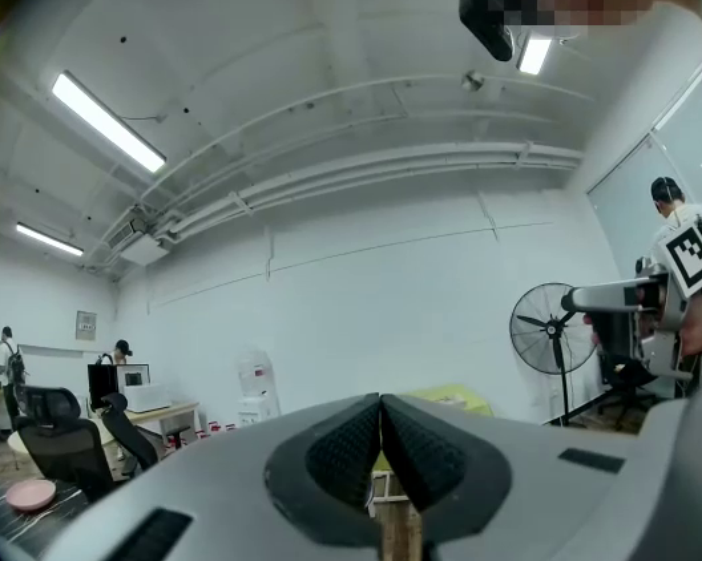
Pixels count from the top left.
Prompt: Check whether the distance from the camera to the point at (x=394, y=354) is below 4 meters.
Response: yes

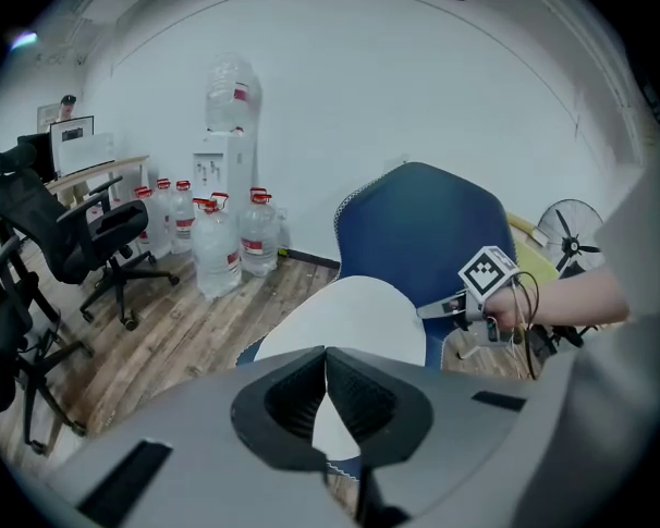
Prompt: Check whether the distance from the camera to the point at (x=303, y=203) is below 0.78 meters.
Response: no

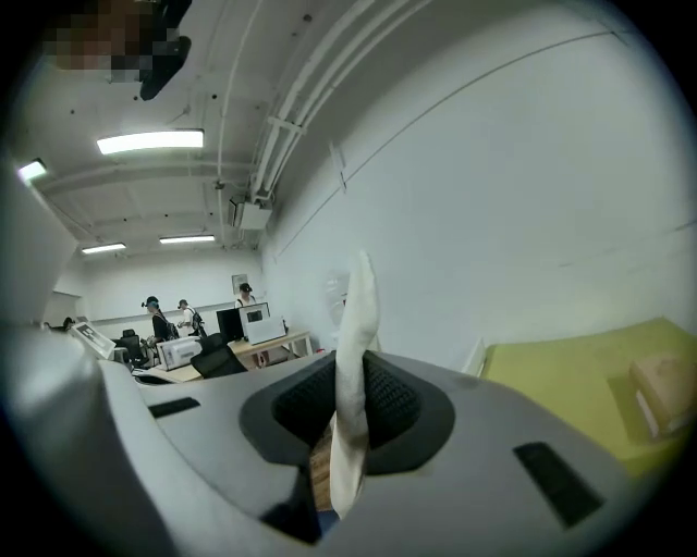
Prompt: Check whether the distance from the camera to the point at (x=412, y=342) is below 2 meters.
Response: yes

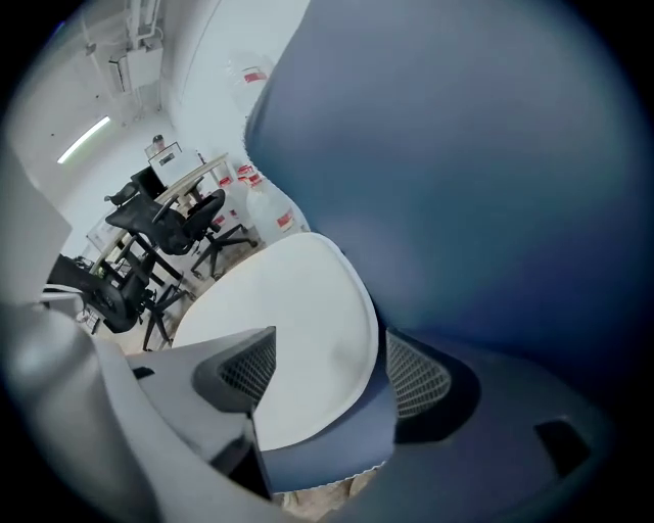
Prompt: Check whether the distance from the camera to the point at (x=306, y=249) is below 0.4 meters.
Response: yes

